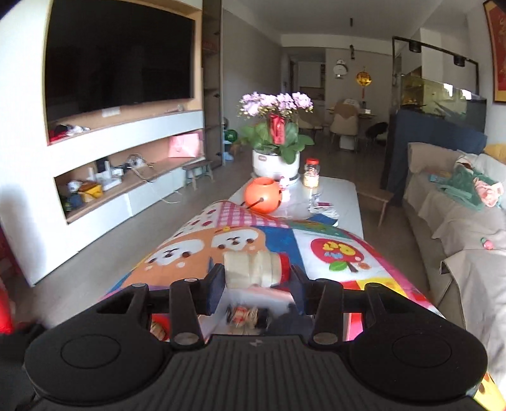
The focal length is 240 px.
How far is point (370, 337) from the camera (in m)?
0.053
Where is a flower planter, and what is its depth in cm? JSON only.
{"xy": [275, 162], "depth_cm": 116.3}
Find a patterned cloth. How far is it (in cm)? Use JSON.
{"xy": [177, 262], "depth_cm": 46.7}
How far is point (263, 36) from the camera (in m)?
3.709
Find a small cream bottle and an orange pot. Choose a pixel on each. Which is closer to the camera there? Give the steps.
Small cream bottle: at (253, 268), depth: about 12.8 cm
Orange pot: at (262, 194), depth: about 88.0 cm
Comparison: 12.8 < 88.0
Answer: small cream bottle
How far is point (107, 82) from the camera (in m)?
1.283
